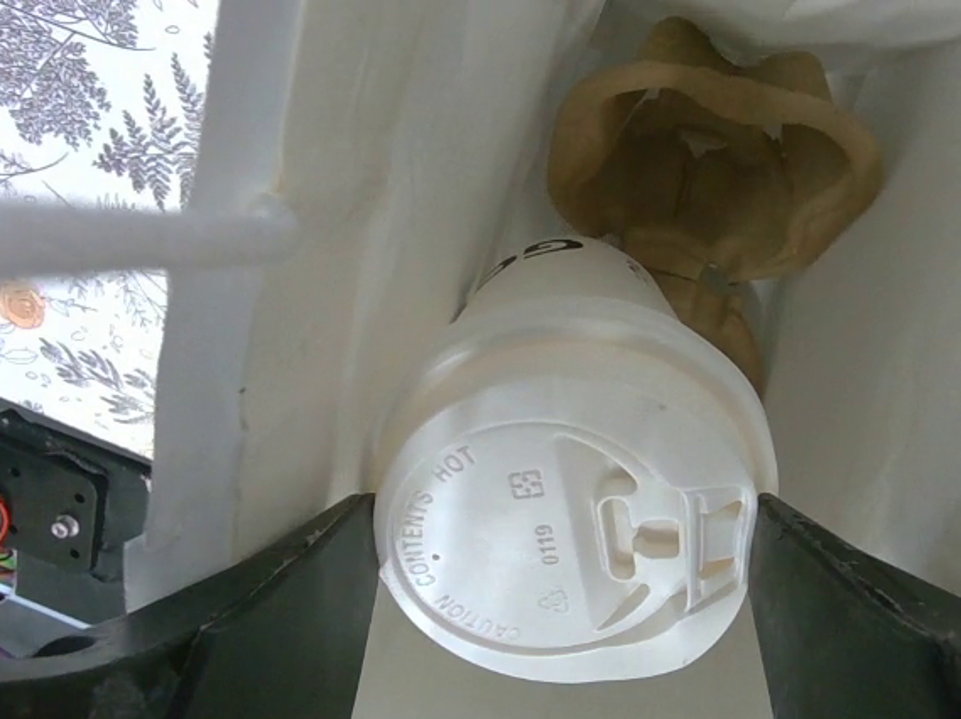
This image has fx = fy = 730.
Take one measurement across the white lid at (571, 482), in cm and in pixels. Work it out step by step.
Actual size: about 7.8 cm
Endpoints: (516, 676), (622, 303)
Size in pixels = sqrt((622 - 516)^2 + (676 - 303)^2) = 388 px
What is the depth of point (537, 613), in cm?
14.6
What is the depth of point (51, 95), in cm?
34.3
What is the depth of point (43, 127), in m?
0.349
